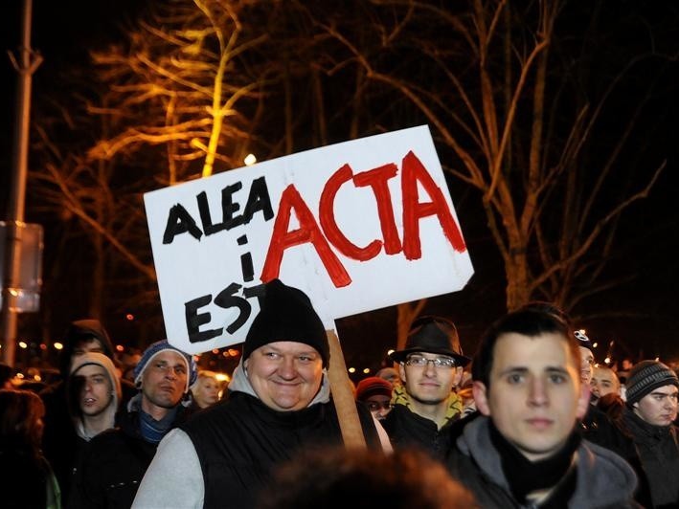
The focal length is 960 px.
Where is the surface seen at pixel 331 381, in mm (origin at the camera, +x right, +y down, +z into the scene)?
(-31, 508, 3848)

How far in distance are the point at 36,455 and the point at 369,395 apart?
132 inches

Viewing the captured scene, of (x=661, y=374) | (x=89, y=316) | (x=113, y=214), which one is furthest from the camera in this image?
(x=89, y=316)

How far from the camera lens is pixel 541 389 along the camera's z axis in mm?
2729

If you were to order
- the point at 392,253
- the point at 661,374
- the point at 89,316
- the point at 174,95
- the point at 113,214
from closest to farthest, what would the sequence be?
the point at 392,253
the point at 661,374
the point at 174,95
the point at 113,214
the point at 89,316

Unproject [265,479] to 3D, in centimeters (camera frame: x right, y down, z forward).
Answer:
(-26, 81, 345)

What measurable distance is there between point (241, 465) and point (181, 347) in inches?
32.9

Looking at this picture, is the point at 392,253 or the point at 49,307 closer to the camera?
the point at 392,253

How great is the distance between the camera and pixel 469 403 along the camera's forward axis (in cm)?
751

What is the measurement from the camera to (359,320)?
30.9 meters

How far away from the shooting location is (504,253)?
56.9 ft

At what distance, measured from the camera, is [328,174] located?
14.4 feet

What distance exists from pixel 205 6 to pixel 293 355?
14745 millimetres

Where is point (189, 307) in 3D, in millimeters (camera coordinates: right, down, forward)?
(-655, 231, 4177)

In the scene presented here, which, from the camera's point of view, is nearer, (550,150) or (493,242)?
(550,150)

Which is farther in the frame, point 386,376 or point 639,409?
point 386,376

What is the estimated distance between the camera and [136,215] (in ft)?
75.7

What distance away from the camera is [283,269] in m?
4.26

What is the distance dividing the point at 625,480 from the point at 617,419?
14.5ft

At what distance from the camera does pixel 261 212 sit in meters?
4.34

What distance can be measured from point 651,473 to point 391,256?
126 inches

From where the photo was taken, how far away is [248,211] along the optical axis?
4.35 meters

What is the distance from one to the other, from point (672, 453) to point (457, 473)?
4.21m
